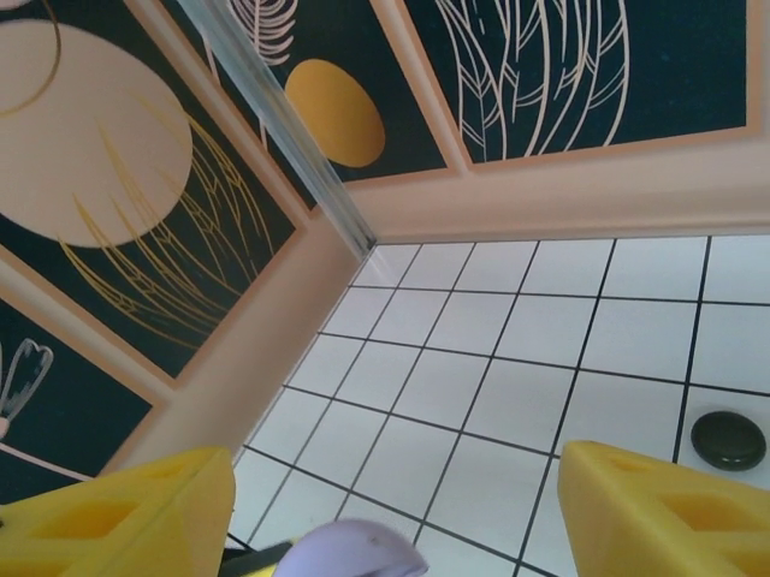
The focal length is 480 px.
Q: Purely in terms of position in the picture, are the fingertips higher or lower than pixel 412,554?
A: The fingertips are higher in the picture.
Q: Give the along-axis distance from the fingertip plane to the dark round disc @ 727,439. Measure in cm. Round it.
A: It's 22 cm.
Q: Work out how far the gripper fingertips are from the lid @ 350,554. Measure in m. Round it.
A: Around 0.04 m, I'd say.
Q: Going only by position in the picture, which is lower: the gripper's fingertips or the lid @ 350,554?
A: The lid @ 350,554 is lower in the picture.
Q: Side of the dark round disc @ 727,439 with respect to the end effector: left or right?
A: Right, as far as I can tell.
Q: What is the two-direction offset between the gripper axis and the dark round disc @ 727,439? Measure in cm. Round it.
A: The gripper should go 27 cm to the right and 20 cm down.
